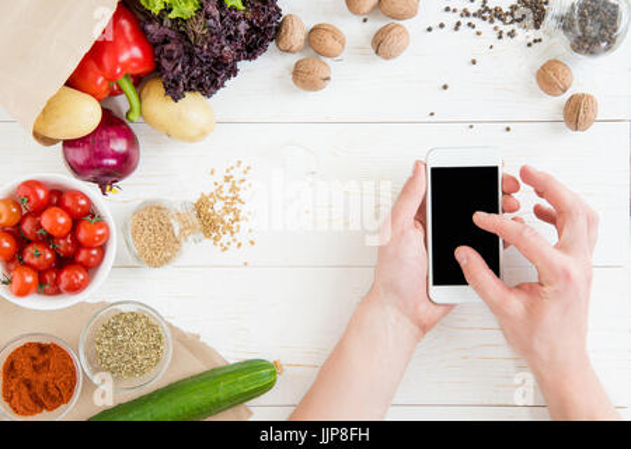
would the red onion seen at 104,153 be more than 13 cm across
no
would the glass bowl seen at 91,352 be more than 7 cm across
yes
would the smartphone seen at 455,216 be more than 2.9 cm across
yes
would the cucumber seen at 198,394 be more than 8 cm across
no
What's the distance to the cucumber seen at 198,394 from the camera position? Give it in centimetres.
75.3 cm
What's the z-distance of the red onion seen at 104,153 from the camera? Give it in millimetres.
741 mm
